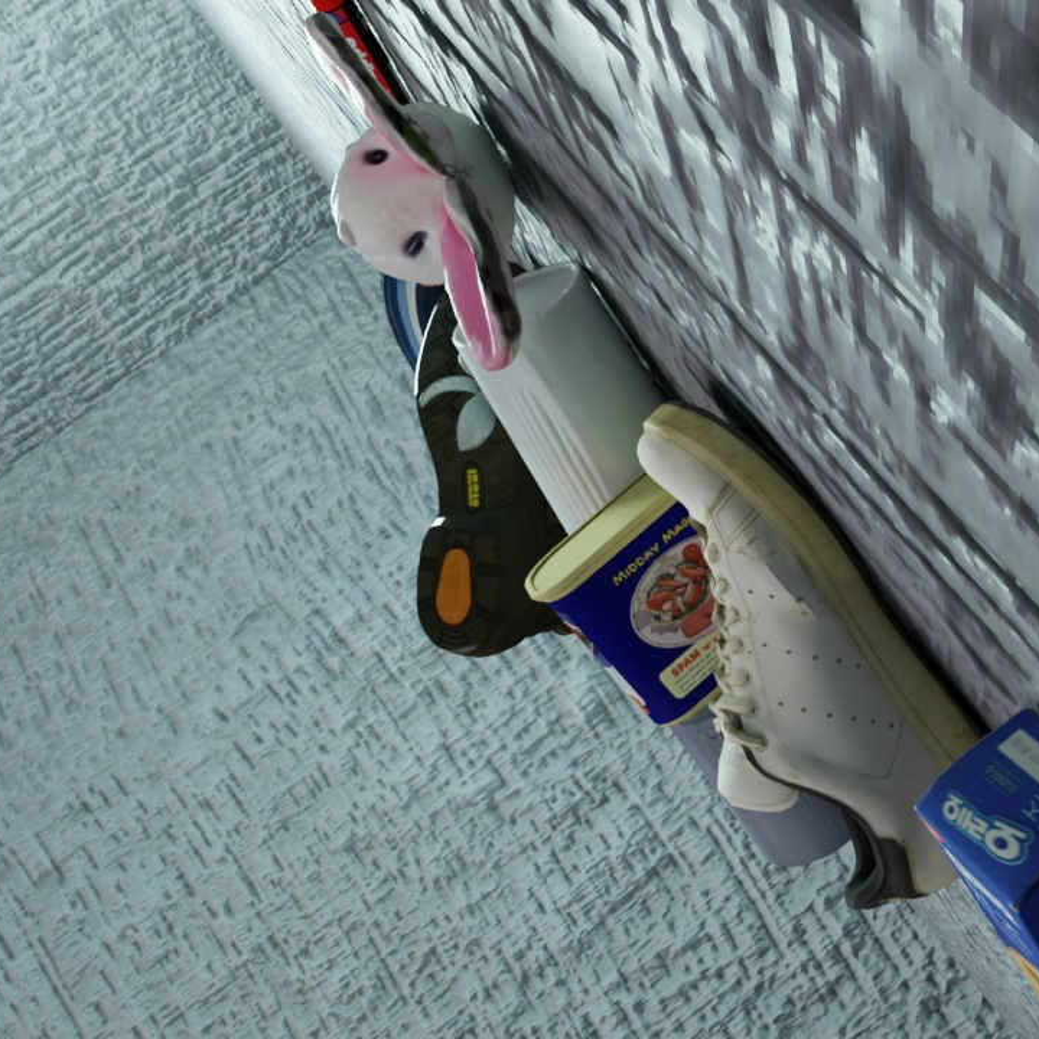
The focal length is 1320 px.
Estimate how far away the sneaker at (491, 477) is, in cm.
81.5
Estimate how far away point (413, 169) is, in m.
0.573
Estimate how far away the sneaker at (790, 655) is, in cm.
56.4
